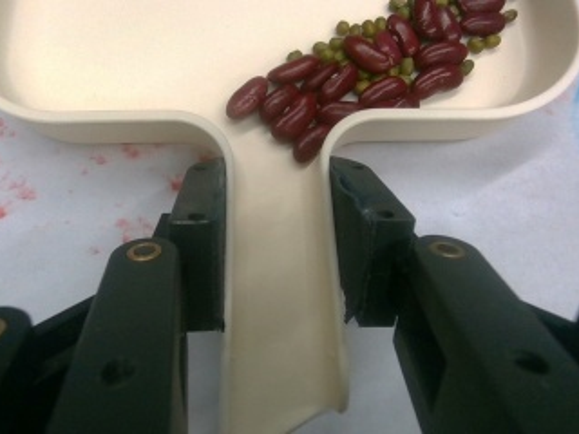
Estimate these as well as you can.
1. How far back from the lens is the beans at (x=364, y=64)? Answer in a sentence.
The distance between the lens and the beans at (x=364, y=64) is 110 mm.
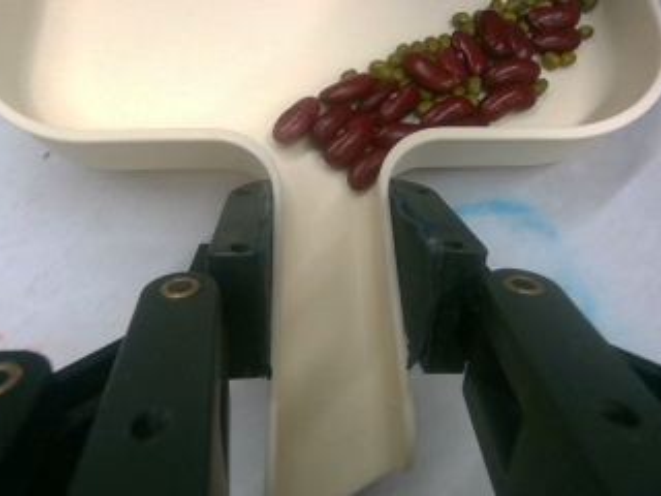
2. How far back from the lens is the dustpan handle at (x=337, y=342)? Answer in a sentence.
The distance between the lens and the dustpan handle at (x=337, y=342) is 94 mm.
